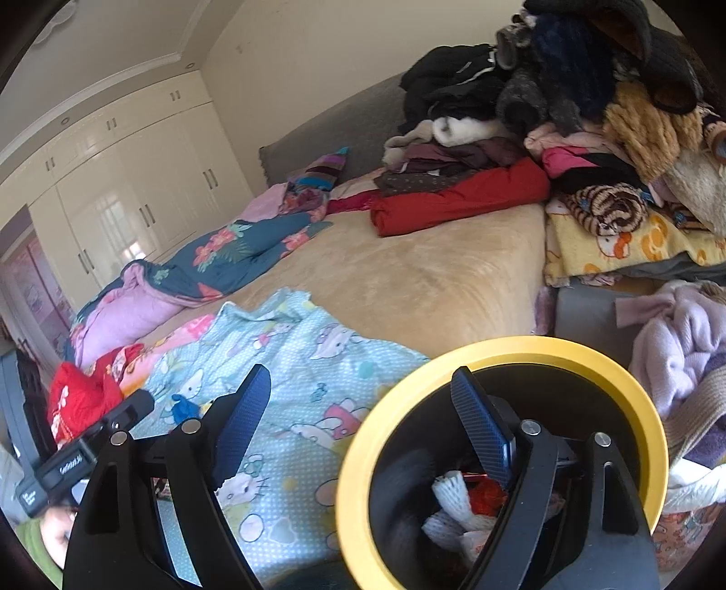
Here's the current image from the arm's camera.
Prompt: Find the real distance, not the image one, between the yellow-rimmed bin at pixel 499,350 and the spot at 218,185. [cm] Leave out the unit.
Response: 313.3

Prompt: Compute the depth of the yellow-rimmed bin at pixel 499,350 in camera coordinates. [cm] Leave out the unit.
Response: 24.1

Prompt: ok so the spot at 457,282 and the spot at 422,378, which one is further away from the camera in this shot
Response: spot at 457,282

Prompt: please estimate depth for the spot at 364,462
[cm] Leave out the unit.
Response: 19.4

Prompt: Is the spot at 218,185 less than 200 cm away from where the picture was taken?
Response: nope

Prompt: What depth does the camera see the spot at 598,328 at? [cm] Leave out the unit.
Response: 48.9

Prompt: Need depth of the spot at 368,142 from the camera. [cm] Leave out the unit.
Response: 138.5

